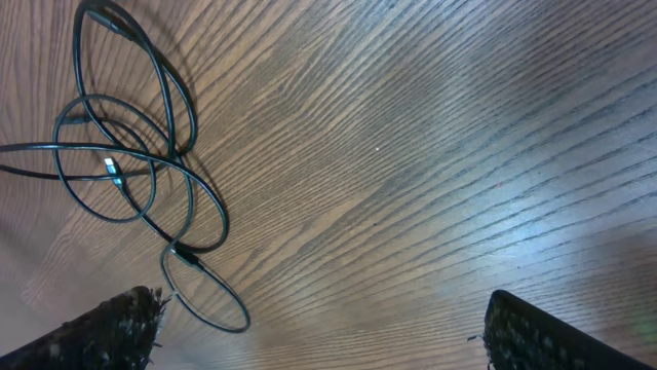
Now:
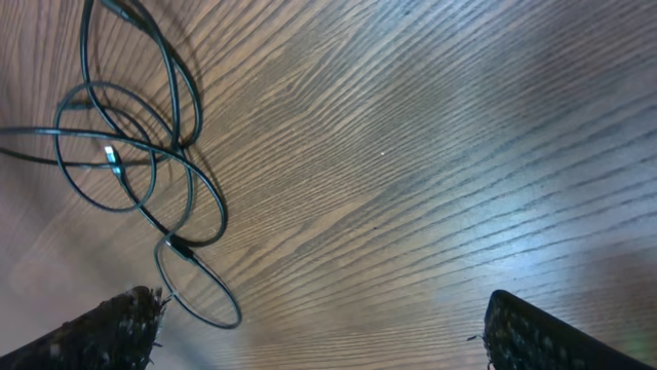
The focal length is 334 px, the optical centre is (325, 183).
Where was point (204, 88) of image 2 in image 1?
[197, 95]
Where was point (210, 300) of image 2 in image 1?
[218, 305]
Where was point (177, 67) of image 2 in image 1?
[168, 75]
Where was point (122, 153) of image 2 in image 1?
[122, 164]
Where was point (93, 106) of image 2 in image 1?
[91, 119]
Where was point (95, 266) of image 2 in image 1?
[104, 277]
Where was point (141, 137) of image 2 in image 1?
[139, 147]
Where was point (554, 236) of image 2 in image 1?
[555, 222]
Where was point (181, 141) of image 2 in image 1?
[178, 148]
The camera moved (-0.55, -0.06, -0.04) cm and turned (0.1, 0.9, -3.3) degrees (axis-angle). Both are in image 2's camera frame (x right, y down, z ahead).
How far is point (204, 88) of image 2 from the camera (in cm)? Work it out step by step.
Same point in image 1: (197, 95)
Lens distortion: small
Corrected for the turn = (197, 95) rotated by (-0.1, -0.9, 3.3) degrees = (196, 88)
Disparity in x = 196 - 204 = -8 px, too small to triangulate
Depth by eye ≈ 24.8 cm
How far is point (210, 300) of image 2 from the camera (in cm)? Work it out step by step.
Same point in image 1: (218, 305)
Lens distortion: small
Corrected for the turn = (218, 305) rotated by (-0.1, -0.9, 3.3) degrees = (205, 300)
Disparity in x = 205 - 210 = -5 px, too small to triangulate
Depth by eye ≈ 39.8 cm
